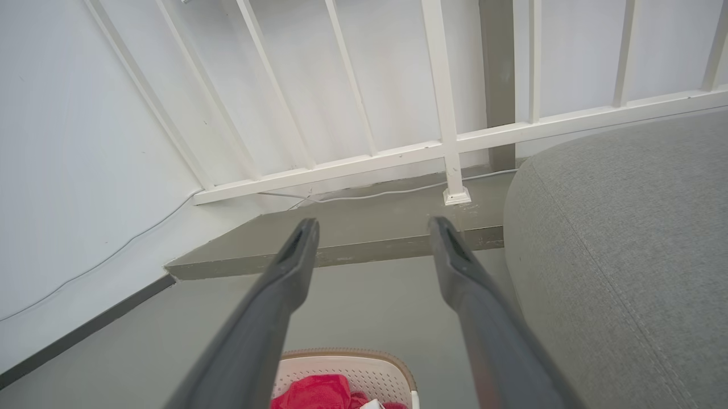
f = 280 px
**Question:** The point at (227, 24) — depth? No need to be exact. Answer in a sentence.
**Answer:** In camera coordinates, the point at (227, 24) has a depth of 822 mm.

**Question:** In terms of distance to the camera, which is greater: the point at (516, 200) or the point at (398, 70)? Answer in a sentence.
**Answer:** Comparing the point at (398, 70) and the point at (516, 200), the more distant object is the point at (398, 70).

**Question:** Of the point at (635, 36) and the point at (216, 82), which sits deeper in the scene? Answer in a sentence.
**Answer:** When the point at (635, 36) and the point at (216, 82) are compared by camera distance, the farther is the point at (216, 82).

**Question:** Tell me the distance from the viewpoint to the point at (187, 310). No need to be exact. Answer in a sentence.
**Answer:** From the viewpoint of this photo, the point at (187, 310) is 827 mm away.

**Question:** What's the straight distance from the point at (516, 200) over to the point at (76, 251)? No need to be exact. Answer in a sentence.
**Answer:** The straight-line distance between the point at (516, 200) and the point at (76, 251) is 1146 mm.

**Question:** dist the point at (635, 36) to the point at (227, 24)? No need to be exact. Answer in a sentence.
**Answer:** The straight-line distance between the point at (635, 36) and the point at (227, 24) is 1008 mm.

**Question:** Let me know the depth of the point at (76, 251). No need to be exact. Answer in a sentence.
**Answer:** The depth of the point at (76, 251) is 791 mm.

